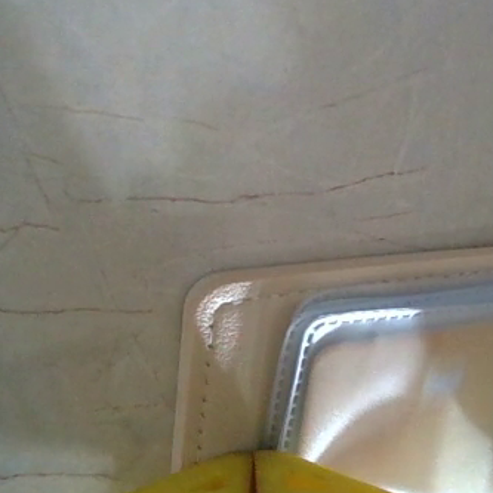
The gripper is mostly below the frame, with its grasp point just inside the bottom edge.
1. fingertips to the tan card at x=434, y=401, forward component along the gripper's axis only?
Approx. 14 millimeters.
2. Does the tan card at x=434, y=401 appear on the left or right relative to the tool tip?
From what I can see, right.
